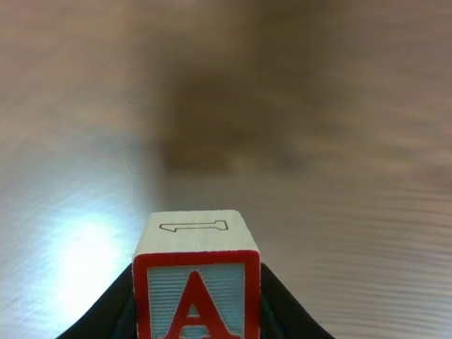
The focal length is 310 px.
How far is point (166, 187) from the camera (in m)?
0.14
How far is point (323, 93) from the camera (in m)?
0.14
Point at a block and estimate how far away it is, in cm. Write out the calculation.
Pixel: (196, 260)
Edge pixels: (133, 275), (259, 275)
Size in pixels = 259 - 133 = 126 px
True size ≈ 2.8 cm
Distance from the camera = focal length × true size / size in pixels = 310 × 2.8 / 126 = 6.9 cm
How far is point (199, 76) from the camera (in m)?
0.13
